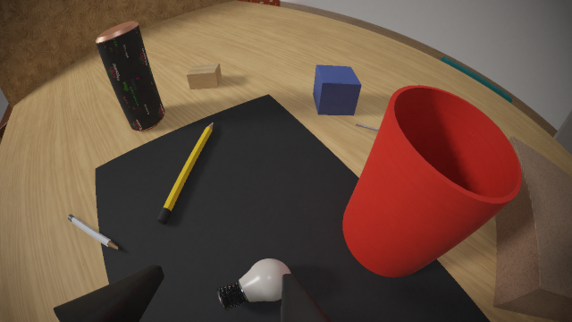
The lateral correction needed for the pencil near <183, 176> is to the left.
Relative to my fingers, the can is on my left.
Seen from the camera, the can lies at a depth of 20.5 cm.
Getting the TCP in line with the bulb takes 1.8 cm to the right and 1.7 cm down.
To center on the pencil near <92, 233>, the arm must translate left.
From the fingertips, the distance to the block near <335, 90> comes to 22.8 cm.
